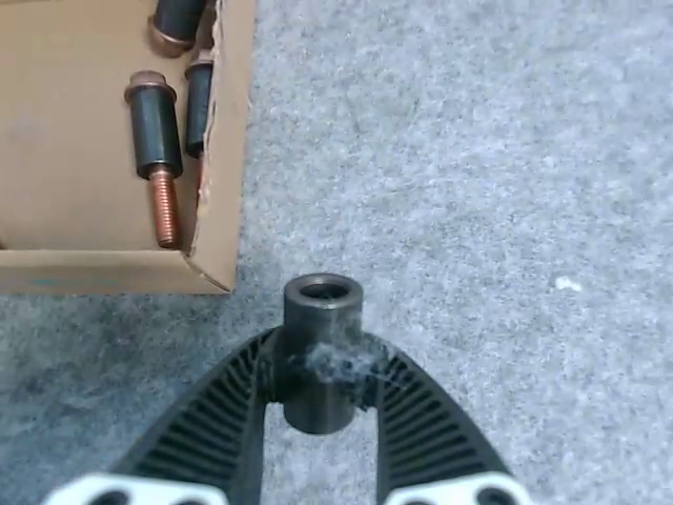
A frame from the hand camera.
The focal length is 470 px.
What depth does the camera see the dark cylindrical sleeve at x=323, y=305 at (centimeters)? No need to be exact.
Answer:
Roughly 10 centimetres from the viewpoint.
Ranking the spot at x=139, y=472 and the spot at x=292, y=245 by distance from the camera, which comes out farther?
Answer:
The spot at x=292, y=245, by depth.
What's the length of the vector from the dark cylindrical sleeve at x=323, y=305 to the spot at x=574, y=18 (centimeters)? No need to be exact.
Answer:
Close to 19 centimetres.
